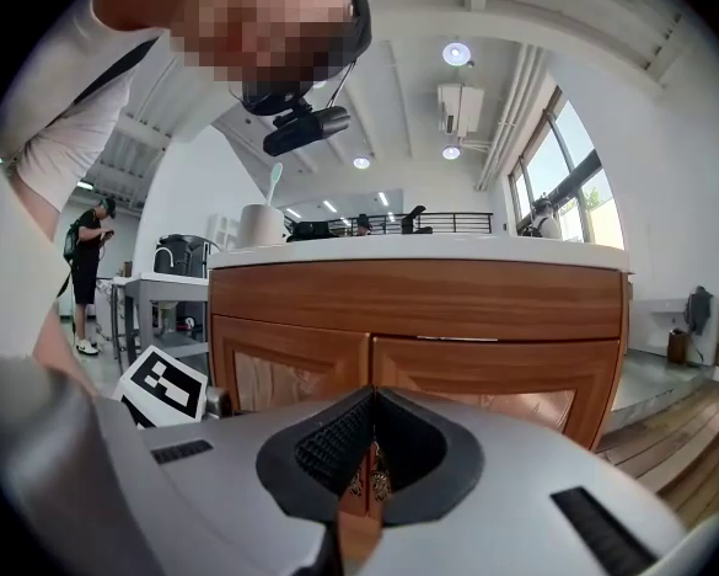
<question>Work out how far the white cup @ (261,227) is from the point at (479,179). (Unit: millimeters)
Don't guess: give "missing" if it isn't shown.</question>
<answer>approximately 7820mm</answer>
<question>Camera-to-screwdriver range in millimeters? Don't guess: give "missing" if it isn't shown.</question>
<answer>missing</answer>
